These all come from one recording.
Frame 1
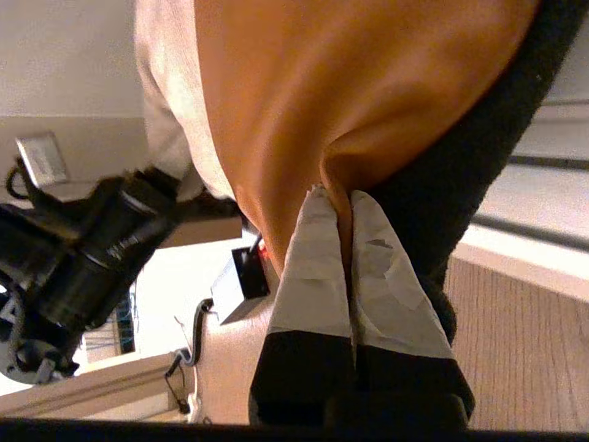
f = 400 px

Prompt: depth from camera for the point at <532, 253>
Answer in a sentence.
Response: The distance between the lens and the point at <532, 253> is 0.222 meters.

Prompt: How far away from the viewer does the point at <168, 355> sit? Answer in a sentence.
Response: The photo places the point at <168, 355> at a depth of 1.473 meters.

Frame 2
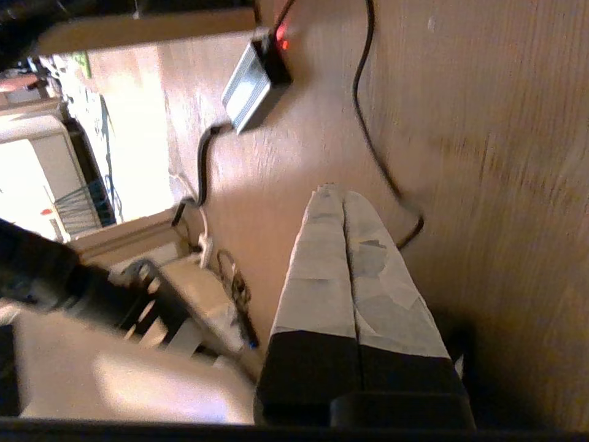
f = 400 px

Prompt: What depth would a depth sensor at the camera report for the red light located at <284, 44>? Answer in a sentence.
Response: Seen from the camera, the red light located at <284, 44> lies at a depth of 0.744 meters.

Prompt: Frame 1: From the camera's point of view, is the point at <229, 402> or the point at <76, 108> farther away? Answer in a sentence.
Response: Of the point at <76, 108> and the point at <229, 402>, the more distant from the viewpoint is the point at <229, 402>.

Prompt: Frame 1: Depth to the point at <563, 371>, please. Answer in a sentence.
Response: Along the camera's viewing axis, the point at <563, 371> is 0.279 meters out.

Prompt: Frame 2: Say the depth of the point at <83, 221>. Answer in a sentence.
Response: The distance from the camera to the point at <83, 221> comes out to 3.560 meters.

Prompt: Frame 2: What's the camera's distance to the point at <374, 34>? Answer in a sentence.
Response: In camera coordinates, the point at <374, 34> has a depth of 0.565 meters.

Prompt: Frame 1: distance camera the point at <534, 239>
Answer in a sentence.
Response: From where the picture was taken, the point at <534, 239> is about 0.219 meters away.

